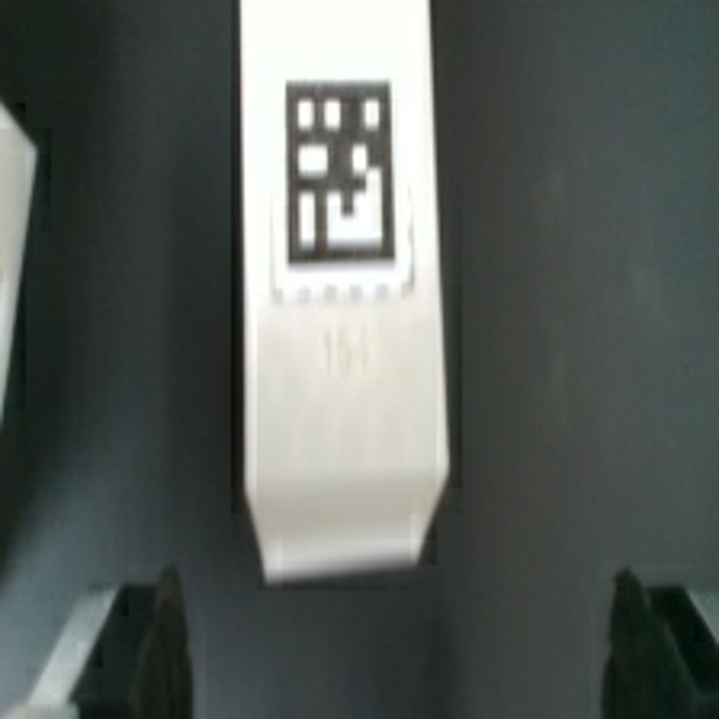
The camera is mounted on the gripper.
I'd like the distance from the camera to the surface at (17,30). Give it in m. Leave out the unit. 0.136
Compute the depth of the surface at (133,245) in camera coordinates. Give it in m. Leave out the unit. 0.133
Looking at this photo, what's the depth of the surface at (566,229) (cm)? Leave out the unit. 14.4
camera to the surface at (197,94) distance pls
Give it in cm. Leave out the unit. 14.0
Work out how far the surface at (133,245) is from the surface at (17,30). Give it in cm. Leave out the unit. 4.7
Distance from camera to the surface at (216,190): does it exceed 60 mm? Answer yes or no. Yes.
